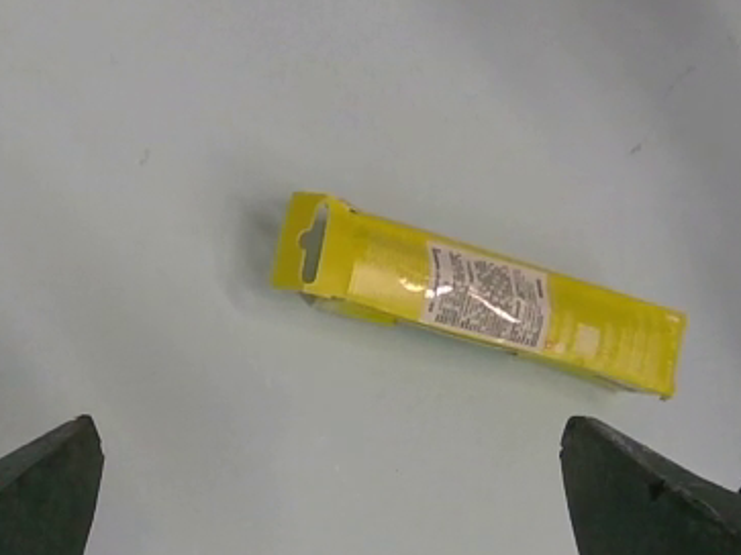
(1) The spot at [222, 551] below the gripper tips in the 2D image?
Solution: Yes.
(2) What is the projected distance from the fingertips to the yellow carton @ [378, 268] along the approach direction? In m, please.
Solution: 0.118m.
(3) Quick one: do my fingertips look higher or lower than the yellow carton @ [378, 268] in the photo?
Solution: Lower.
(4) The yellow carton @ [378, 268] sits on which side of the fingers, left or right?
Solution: Right.
